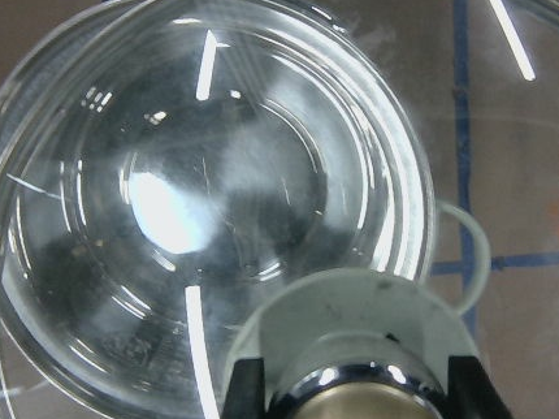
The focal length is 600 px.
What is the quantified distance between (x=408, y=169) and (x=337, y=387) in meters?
0.165

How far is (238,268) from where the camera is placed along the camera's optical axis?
0.292 metres

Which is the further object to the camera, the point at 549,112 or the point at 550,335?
the point at 550,335

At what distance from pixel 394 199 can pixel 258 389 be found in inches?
6.50

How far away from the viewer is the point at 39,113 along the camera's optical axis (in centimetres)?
19.4

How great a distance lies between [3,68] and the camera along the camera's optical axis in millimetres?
428

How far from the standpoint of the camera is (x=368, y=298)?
6.08 inches

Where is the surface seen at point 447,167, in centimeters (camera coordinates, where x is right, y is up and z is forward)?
(12.2, 3.0, 43.1)

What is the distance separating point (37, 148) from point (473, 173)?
0.320 meters

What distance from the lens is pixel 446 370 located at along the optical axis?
0.505ft

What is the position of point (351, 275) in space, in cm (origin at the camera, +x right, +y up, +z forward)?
(1.9, -1.7, 15.7)

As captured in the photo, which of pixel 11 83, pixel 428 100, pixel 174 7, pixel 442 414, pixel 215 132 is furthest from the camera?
pixel 428 100

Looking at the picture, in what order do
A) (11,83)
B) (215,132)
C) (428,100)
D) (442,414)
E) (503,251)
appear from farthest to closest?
(503,251), (428,100), (11,83), (215,132), (442,414)

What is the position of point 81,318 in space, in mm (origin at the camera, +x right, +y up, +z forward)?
(-79, -43, 250)

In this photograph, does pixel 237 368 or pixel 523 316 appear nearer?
pixel 237 368

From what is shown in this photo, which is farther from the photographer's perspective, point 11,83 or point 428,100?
point 428,100

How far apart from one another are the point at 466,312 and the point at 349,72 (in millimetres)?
267

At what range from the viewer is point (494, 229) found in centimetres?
44.0

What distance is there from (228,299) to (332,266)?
53 mm

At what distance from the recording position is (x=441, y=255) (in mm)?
446

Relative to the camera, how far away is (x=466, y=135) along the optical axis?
42.5 centimetres

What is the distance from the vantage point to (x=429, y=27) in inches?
14.68

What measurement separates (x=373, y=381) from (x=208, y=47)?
0.460ft
